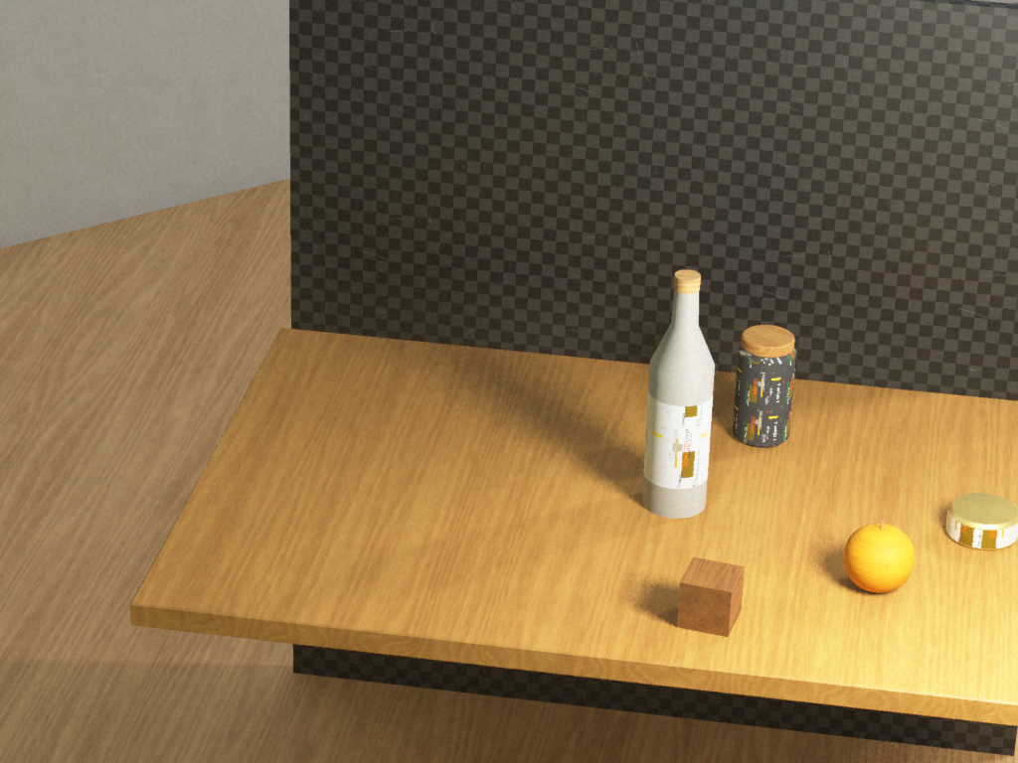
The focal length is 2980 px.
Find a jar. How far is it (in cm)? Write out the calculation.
Position in the image: (763, 386)
Edges: (760, 447), (768, 325)
Size in the image = sqrt((768 - 760)^2 + (447 - 325)^2) = 122 px
True size: about 15.2 cm
Depth = focal length * true size / size in the image = 2980 * 15.2 / 122 = 371.3 cm
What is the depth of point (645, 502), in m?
3.553
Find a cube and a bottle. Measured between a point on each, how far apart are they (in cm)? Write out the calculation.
Cube: pixel (710, 596), depth: about 328.6 cm
Bottle: pixel (679, 410), depth: about 347.1 cm
Difference across the image: about 20.5 cm
Depth difference = 347.1 - 328.6 = 18.5 cm
Straight-line distance = sqrt(difference across the image^2 + depth difference^2) = sqrt(20.5^2 + 18.5^2) = 27.6 cm
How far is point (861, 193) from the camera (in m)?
3.853
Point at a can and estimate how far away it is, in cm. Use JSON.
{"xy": [982, 522], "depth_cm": 347.8}
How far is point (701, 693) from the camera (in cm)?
423.4
